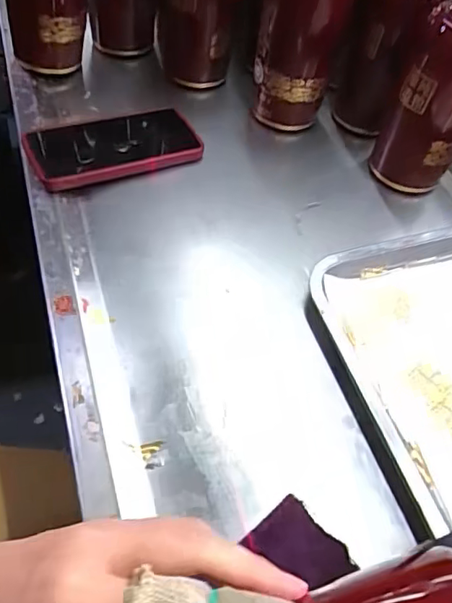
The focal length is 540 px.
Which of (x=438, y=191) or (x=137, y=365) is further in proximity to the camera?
(x=438, y=191)

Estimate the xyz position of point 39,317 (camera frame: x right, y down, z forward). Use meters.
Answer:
(-0.398, 0.034, 1.149)

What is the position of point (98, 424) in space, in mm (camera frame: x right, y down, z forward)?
(-88, 85, 372)

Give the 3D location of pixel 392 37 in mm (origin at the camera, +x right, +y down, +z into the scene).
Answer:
(171, -272, 557)

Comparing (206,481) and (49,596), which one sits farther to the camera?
(206,481)

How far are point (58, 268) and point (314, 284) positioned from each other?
0.215 meters

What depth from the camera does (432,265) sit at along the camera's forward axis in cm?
48.4

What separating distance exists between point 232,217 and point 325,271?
0.110m

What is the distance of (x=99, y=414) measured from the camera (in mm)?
378

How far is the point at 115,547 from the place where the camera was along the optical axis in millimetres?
228

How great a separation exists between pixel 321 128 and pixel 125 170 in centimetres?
24.5

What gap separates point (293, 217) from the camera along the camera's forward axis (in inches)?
20.50

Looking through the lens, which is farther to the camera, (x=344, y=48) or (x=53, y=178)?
(x=344, y=48)

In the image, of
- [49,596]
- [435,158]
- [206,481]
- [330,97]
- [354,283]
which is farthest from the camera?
[330,97]

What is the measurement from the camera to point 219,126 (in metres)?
0.609

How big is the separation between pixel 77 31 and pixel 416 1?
1.176 ft

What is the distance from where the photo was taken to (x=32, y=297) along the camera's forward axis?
1.143m

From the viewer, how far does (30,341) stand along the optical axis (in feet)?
3.820

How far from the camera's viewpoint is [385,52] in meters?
0.568

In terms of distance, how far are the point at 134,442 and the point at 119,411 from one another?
2.5 cm

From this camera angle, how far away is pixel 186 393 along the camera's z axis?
396 millimetres

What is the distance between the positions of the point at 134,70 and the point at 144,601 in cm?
61.9

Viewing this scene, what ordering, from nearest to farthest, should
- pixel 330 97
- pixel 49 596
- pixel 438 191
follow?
pixel 49 596 < pixel 438 191 < pixel 330 97
